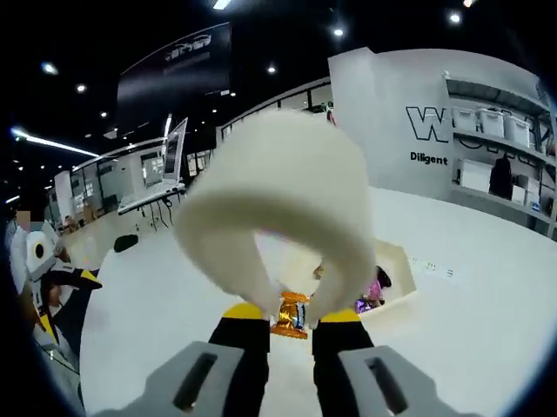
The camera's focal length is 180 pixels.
* **depth difference (point (432, 186) farther than point (271, 245)) (centimetres):** 137.9
* **distance between point (432, 186) and point (298, 262) (centimetres):** 239.4
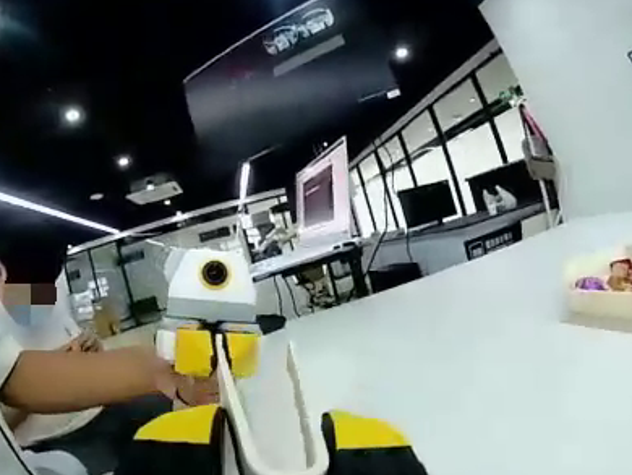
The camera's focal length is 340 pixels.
* **depth difference (point (501, 115) farther than point (391, 269)) (centimetres):** 55.5
* **distance between point (483, 166) and point (349, 33) (centimetres):** 349.9
